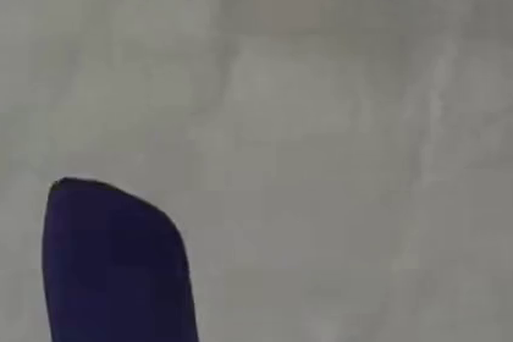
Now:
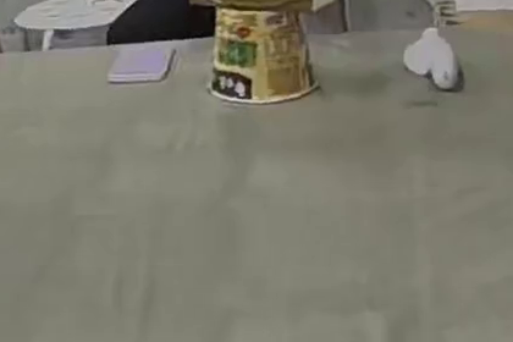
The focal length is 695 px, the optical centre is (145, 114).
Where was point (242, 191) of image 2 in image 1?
[217, 104]
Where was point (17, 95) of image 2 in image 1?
out of view
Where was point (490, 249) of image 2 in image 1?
out of view
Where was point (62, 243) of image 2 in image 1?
out of view
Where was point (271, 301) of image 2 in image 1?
[212, 283]
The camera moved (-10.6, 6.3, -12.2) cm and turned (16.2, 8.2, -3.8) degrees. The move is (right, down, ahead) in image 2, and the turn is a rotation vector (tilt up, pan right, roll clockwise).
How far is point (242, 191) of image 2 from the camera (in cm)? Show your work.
Same point in image 1: (217, 104)
Lens distortion: small
Corrected for the turn = (217, 104) rotated by (-16.2, -8.2, 3.8) degrees = (111, 307)
Disparity in x = 111 − 242 = -131 px
Pixels from centre = 111 − 145 = -34 px
Depth = (focal length × move right − pixels from centre × move ahead) / disparity = (695 × (-10.6) − (-34) × (-12.2)) / (-131) = (-7367 − 414.8) / (-131) = -7781.8 / (-131) = 59.4 cm
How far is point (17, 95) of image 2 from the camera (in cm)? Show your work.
Same point in image 1: out of view, so can't triangulate
Depth ≈ 90.1 cm
